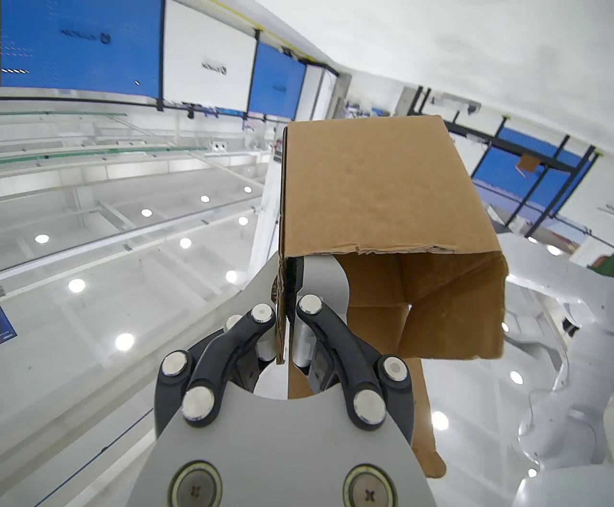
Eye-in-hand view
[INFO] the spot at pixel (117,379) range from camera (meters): 2.99
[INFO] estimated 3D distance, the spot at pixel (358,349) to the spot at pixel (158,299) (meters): 4.31
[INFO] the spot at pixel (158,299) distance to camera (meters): 3.68
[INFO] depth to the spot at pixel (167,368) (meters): 0.07
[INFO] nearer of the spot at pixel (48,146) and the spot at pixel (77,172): spot at pixel (48,146)
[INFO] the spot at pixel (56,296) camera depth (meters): 2.99
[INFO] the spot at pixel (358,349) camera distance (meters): 0.07
